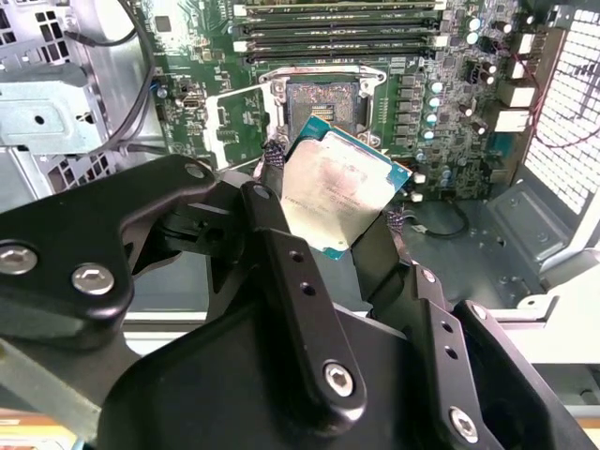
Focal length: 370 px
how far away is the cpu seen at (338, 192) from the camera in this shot 14.3 centimeters
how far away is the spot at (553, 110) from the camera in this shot 26.3 centimeters
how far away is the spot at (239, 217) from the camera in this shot 10.6 centimeters
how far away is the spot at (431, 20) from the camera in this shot 26.9 centimeters
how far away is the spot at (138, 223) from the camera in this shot 8.2 centimeters
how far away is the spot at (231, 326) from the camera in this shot 7.1 centimeters
